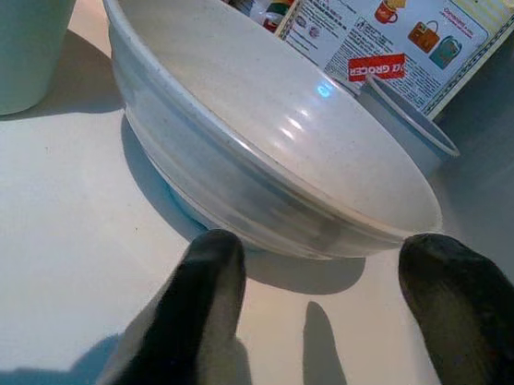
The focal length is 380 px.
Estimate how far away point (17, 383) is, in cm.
8.7
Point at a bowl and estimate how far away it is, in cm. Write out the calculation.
Position in the image: (419, 136)
Edges: (367, 79), (442, 163)
Apparent size = √((442 − 367)² + (163 − 79)²) = 113 px
Physical size ≈ 7.4 cm
Distance = focal length × physical size ÷ apparent size = 380 × 7.4 ÷ 113 = 24.9 cm
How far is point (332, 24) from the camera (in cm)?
29.3
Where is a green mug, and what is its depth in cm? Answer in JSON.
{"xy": [33, 25], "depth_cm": 12.1}
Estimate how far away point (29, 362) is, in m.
0.091
